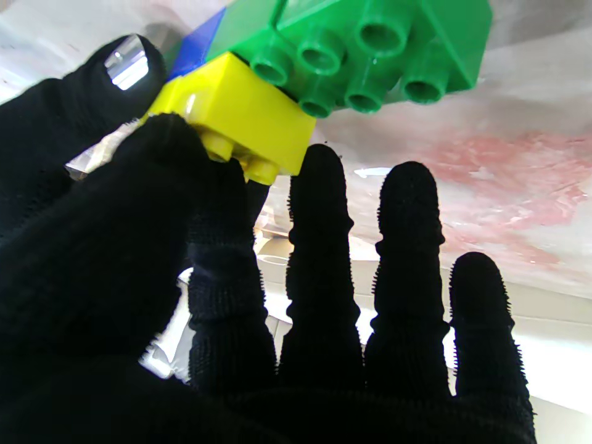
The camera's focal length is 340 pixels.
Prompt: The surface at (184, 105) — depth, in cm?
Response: 9.4 cm

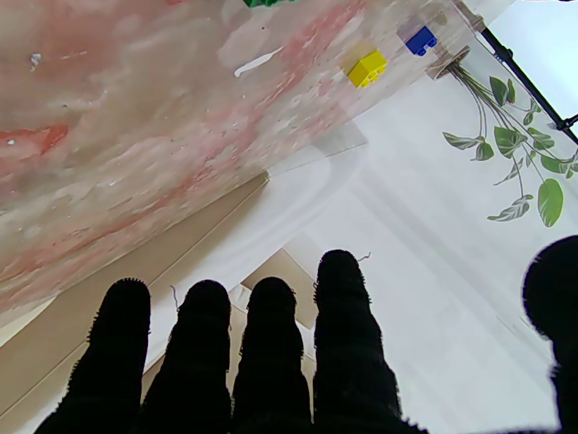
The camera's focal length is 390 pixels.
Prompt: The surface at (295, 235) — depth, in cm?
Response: 63.3 cm

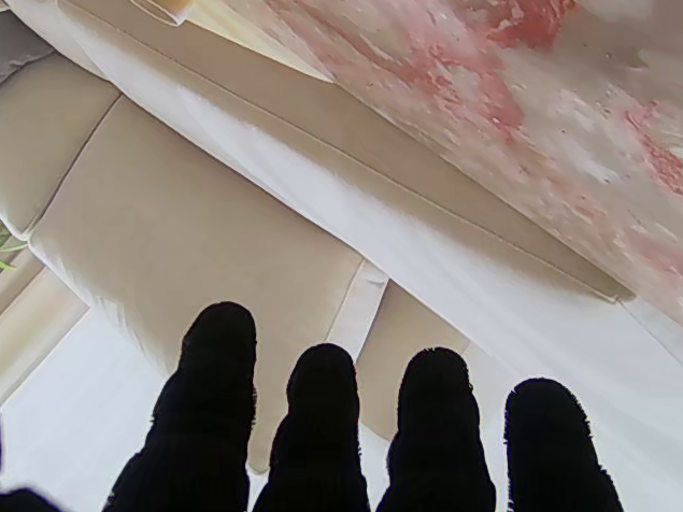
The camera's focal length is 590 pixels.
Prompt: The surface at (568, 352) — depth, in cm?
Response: 52.1 cm

